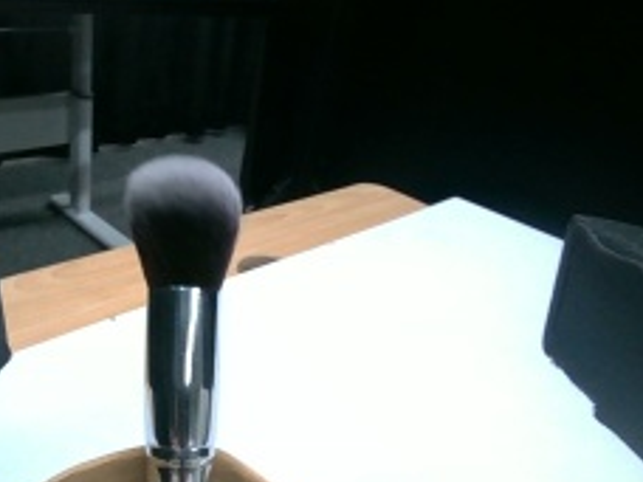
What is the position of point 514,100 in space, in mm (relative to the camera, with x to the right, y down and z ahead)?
(328, -243, 1131)

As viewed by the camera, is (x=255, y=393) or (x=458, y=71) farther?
(x=458, y=71)

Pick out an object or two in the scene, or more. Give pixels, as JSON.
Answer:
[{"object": "brush", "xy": [181, 353]}]

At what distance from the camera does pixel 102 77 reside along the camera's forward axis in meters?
2.18

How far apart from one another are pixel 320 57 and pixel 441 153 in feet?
1.22

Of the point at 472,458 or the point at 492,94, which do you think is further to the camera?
the point at 492,94

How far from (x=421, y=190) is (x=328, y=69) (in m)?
0.35

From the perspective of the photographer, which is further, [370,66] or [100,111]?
[100,111]

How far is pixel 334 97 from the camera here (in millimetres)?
1466

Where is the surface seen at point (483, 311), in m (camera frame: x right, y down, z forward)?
(0.109, 0.049, 0.437)

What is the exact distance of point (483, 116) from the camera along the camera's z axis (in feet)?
3.90

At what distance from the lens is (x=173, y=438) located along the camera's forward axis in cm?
9.7

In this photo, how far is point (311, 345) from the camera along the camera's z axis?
35.8 centimetres

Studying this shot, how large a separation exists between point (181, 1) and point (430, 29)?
0.50m

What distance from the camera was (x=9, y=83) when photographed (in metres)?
1.73

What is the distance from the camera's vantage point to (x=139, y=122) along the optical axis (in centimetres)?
241.2

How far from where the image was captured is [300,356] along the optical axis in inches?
13.56

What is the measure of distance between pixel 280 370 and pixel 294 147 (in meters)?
1.25
